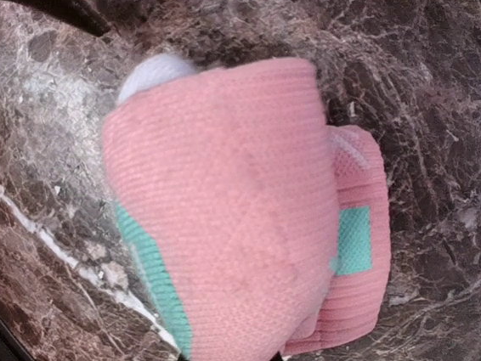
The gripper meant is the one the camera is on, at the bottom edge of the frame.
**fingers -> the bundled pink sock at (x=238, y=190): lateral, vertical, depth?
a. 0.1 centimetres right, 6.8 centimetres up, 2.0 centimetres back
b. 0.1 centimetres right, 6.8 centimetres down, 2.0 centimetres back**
a. 0.1 centimetres right, 6.8 centimetres up, 2.0 centimetres back

